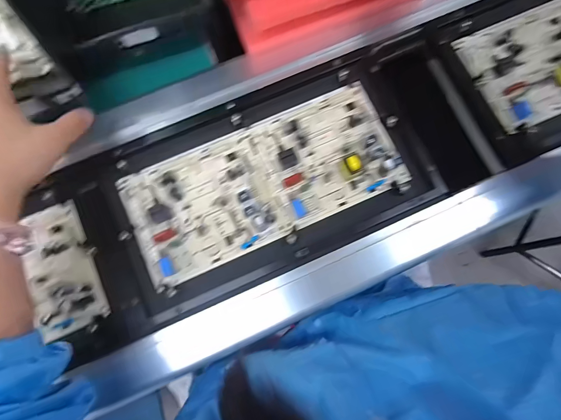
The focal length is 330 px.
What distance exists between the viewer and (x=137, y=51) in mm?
385

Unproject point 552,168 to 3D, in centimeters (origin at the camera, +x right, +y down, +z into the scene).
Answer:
(29.3, -4.4, 34.7)

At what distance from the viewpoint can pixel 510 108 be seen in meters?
0.371

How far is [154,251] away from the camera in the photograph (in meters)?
0.342

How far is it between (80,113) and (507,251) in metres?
1.115

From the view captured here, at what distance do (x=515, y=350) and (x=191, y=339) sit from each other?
54.6 cm

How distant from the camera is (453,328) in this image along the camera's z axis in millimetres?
243

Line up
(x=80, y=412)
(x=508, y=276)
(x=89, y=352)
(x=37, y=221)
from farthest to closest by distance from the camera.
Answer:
(x=508, y=276) > (x=37, y=221) > (x=89, y=352) > (x=80, y=412)

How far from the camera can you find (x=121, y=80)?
1.279 ft

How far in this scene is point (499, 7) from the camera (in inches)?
14.28

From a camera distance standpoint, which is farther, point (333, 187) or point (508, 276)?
point (508, 276)

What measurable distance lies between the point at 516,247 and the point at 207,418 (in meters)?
1.025

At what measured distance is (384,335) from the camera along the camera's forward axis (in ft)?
0.897

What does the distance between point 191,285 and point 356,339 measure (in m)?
0.169

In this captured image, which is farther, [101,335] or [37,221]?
[37,221]

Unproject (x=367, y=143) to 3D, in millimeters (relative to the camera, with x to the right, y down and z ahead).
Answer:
(92, -70, 349)

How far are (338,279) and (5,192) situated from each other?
0.545 metres

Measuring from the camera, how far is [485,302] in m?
0.254

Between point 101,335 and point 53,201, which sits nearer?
point 101,335

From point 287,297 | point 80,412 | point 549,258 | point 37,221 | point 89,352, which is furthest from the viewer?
point 549,258

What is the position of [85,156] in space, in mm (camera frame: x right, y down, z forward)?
(-203, -55, 354)

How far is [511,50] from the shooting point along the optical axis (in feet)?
1.254

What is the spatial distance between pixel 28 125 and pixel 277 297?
51.0cm
